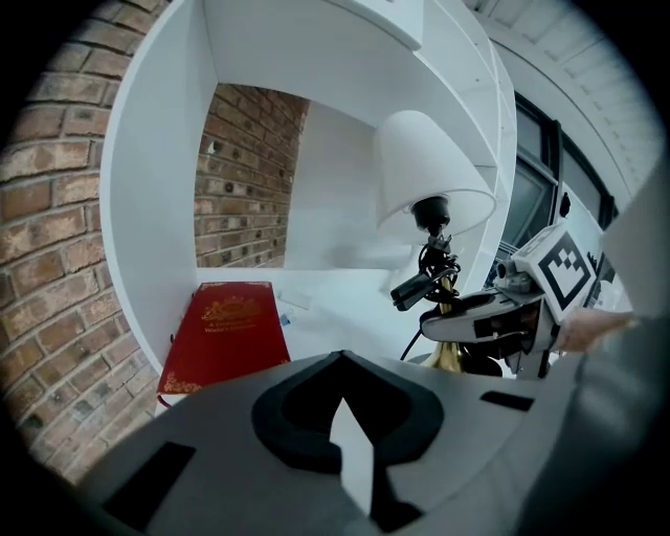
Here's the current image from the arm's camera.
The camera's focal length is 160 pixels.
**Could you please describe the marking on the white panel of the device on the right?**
It has a black square with a blocky white shape inside it.

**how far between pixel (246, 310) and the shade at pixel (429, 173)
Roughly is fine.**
approximately 33 cm

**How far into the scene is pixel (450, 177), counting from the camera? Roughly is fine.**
approximately 11 cm

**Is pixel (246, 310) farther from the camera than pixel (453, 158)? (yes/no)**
yes

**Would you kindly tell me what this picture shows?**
A fisheye view from a gripper shows a white shelf unit by a brick wall, holding a red book with gold decoration and a white-shaded lamp, with another gripper-like device reaching in from the right.

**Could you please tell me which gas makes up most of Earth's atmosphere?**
Nitrogen

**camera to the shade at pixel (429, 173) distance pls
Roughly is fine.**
approximately 12 cm

